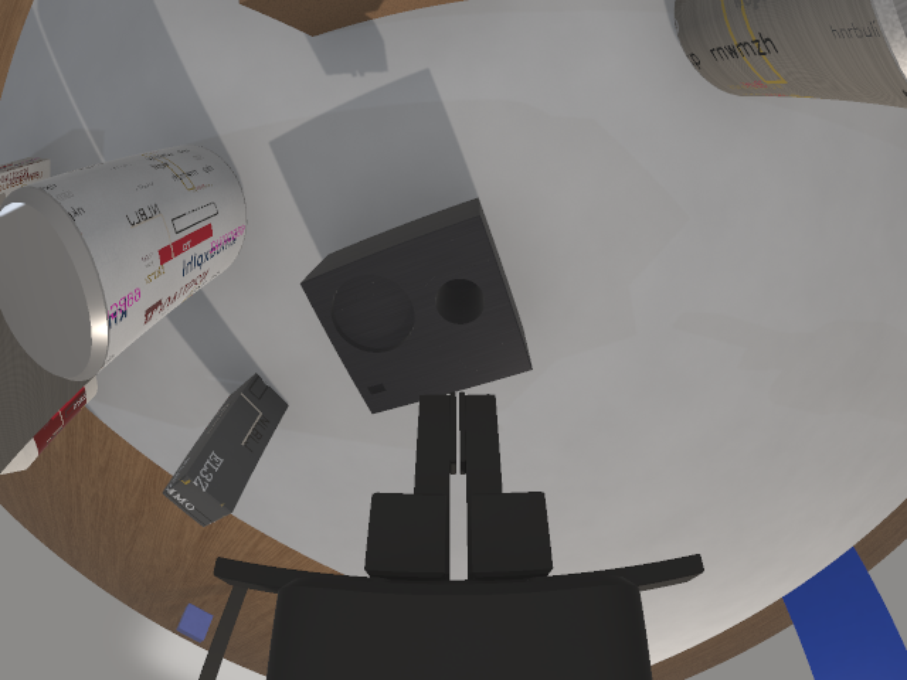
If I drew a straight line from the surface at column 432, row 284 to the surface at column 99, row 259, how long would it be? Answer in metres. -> Approx. 0.12 m
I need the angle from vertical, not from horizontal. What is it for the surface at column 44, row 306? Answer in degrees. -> Approx. 90 deg
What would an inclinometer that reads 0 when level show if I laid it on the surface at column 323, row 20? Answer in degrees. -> Approx. 90 deg
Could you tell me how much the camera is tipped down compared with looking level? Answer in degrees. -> Approx. 61 deg
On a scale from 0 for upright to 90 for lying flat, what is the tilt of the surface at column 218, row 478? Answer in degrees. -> Approx. 0 deg
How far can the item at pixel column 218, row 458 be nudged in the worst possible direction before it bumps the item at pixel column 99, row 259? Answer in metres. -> Approx. 0.06 m
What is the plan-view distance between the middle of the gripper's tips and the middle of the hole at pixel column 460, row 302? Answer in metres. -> Approx. 0.02 m
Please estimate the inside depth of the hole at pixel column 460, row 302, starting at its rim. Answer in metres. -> Approx. 0.03 m
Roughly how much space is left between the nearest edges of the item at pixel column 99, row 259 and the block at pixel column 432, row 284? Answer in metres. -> Approx. 0.04 m
